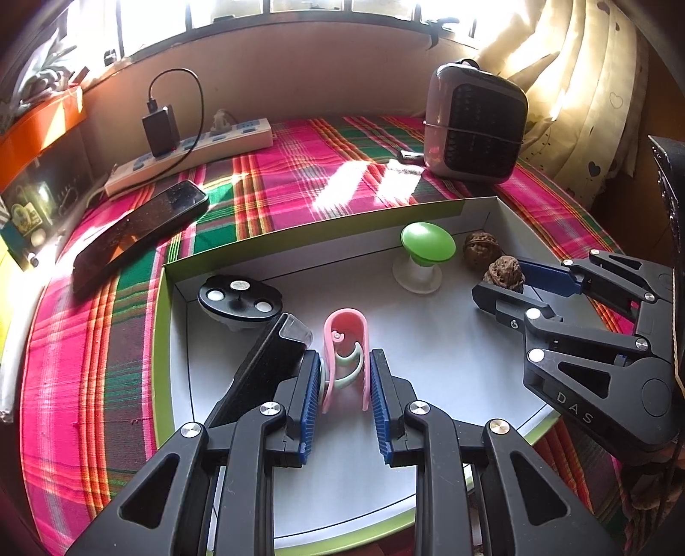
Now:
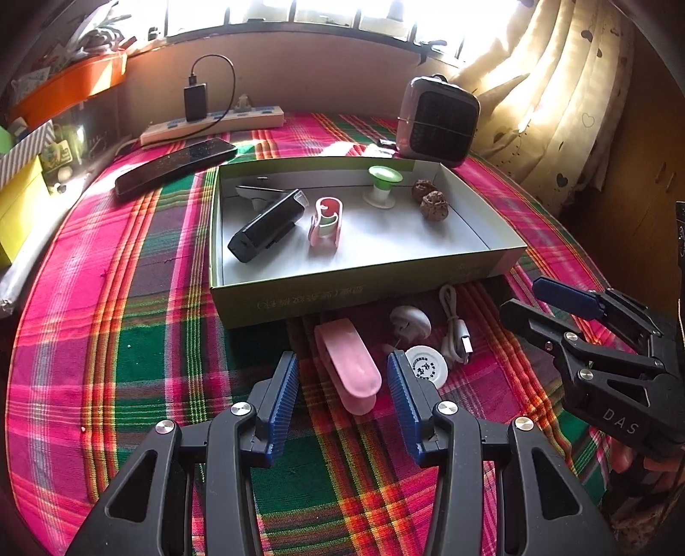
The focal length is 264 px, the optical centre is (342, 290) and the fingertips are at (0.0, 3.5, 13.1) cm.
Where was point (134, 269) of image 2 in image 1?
[102, 426]
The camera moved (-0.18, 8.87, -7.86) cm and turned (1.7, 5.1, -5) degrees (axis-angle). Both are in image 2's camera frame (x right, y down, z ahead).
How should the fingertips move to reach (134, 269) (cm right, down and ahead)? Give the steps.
Match in image 1: (102, 426)
Lens distortion: too large to triangulate
Depth ≈ 15.6 cm
Right of the camera ≈ -16.0 cm
Down from the camera ≈ -1.6 cm
Offset = (right, down, depth) − fingertips = (-16.0, -1.6, 15.6) − (0.0, 3.5, 13.1) = (-16.0, -5.1, 2.5) cm
If I closed now, would that point be between the fingertips? no
